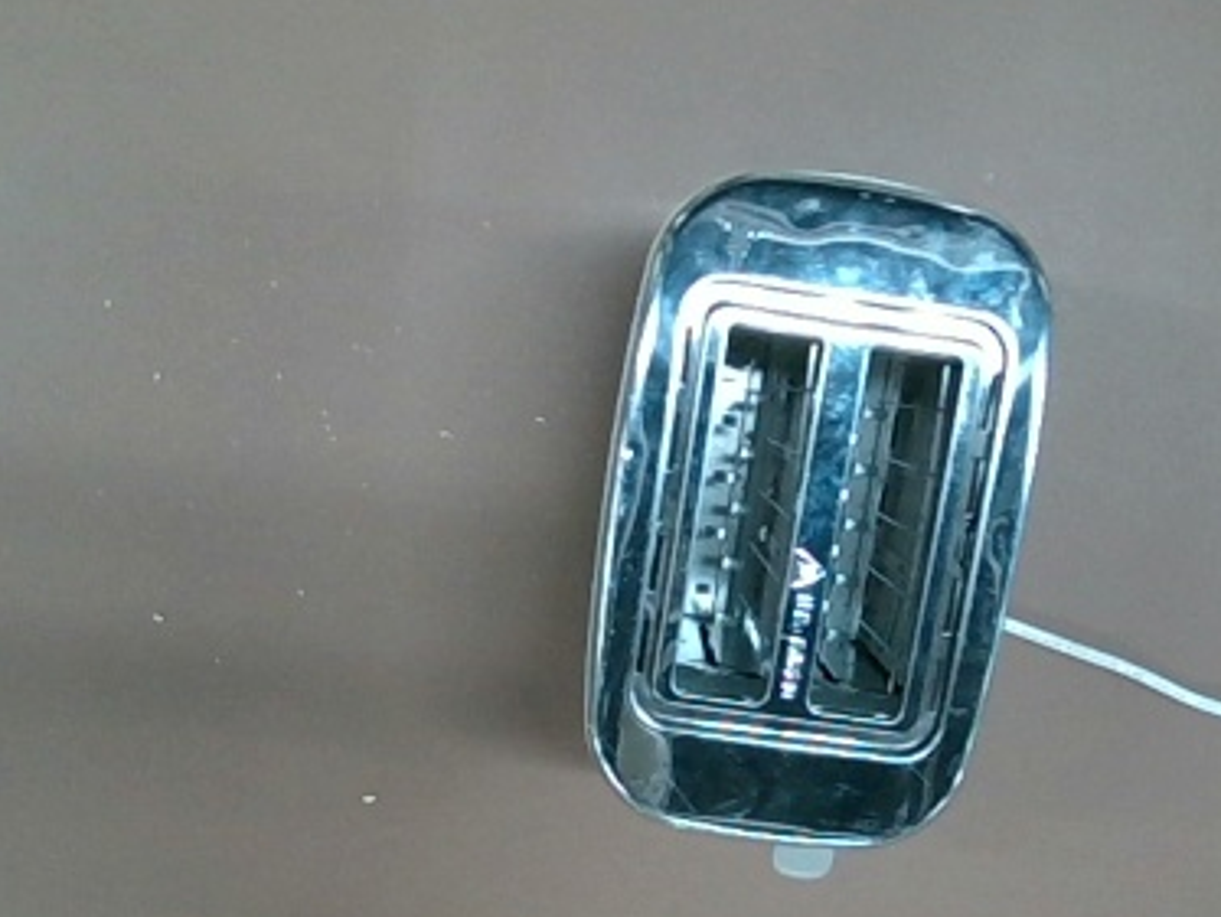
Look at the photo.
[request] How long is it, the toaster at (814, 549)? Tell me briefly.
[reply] About 24.6 cm.
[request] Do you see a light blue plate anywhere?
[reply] No
